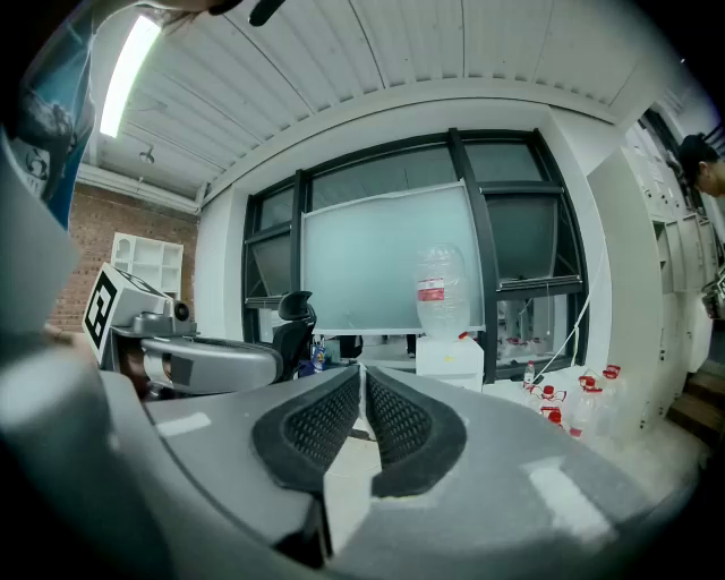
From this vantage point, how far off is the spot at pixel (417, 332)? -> Roughly 1.30 metres.
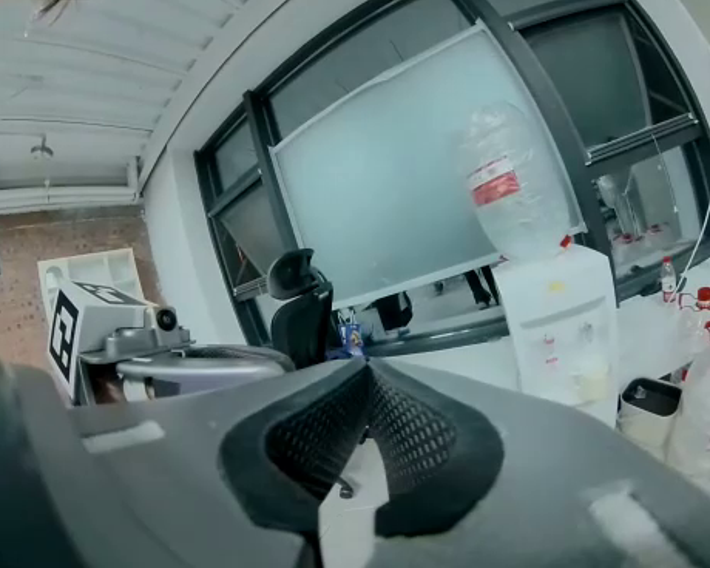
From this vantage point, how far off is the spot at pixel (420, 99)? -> Roughly 0.97 metres.
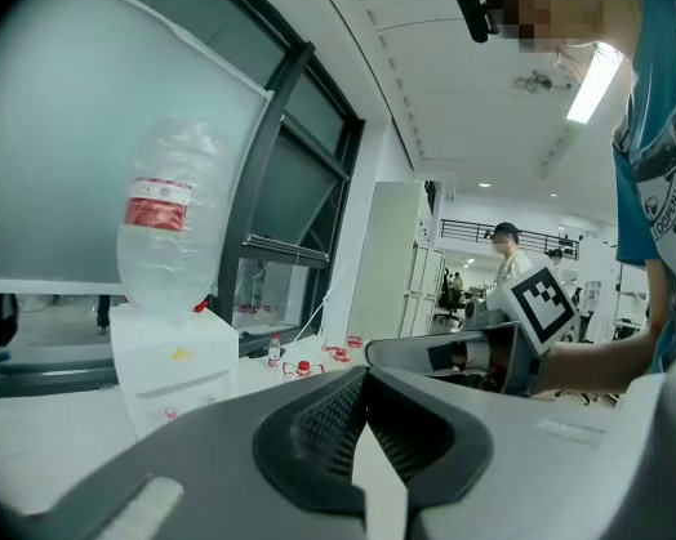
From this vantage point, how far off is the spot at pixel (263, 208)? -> Roughly 1.27 metres.
